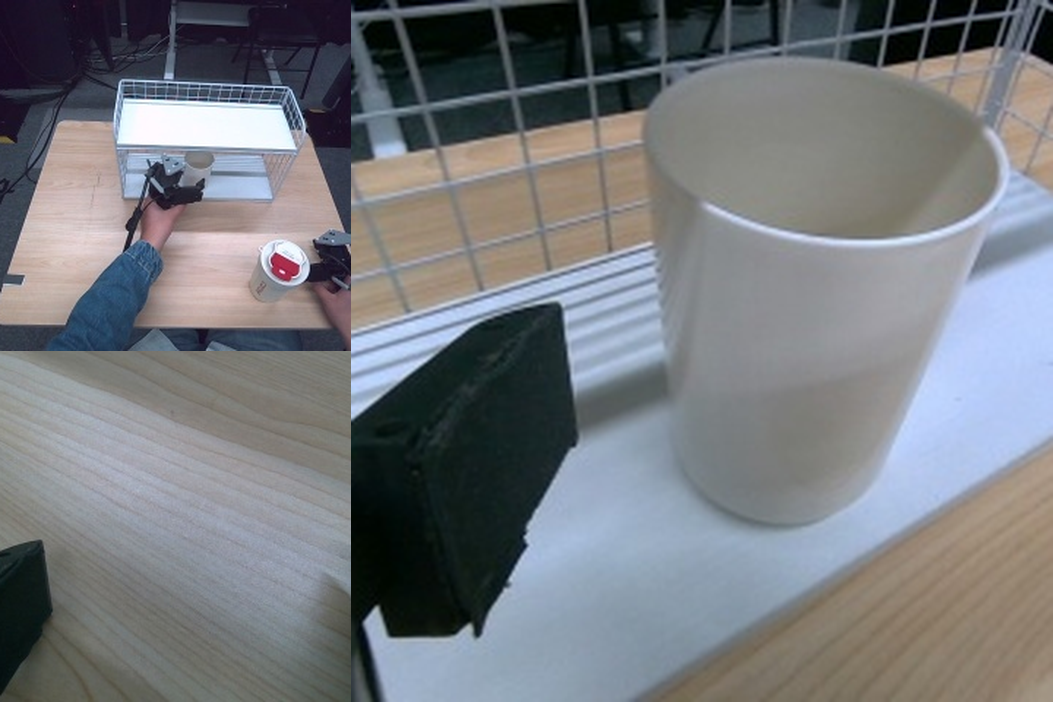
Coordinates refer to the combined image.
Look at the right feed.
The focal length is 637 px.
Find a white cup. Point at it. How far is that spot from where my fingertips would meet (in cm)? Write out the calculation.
Where the fingertips would meet: at (846, 362), depth: about 11.2 cm
White cup: at (814, 276), depth: about 10.6 cm
Forward = object depth - fingertip depth = 10.6 - 11.2 = -0.6 cm
Right of the fingertips: about -0.6 cm
Down from the fingertips: about -1.4 cm
Distance = sqrt(forward^2 + right^2 + down^2) = sqrt((-0.6)^2 + (-0.6)^2 + (-1.4)^2) = 1.6 cm
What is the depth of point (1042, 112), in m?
0.430
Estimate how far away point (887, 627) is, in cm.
17.8
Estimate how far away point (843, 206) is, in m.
0.166
